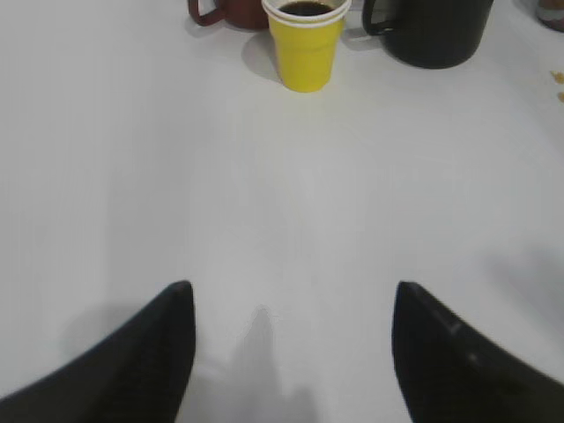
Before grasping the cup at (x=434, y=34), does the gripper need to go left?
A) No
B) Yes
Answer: A)
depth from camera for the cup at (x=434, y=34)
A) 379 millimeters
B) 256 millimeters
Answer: A)
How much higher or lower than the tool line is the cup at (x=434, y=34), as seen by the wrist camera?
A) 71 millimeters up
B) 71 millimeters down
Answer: A)
